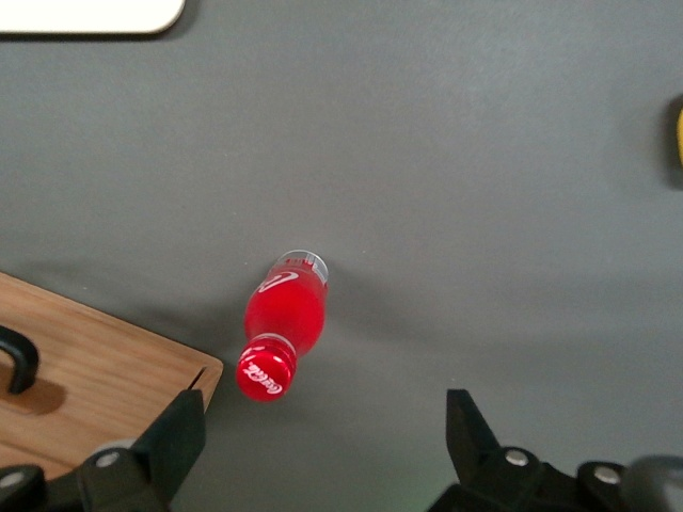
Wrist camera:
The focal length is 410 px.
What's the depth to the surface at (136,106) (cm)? 33.9 centimeters.
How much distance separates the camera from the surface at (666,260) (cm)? 38.6 centimeters.
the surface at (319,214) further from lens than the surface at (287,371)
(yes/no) Yes.
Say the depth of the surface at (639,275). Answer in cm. 38.9 centimeters.
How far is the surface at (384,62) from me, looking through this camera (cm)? 33.8 centimeters.
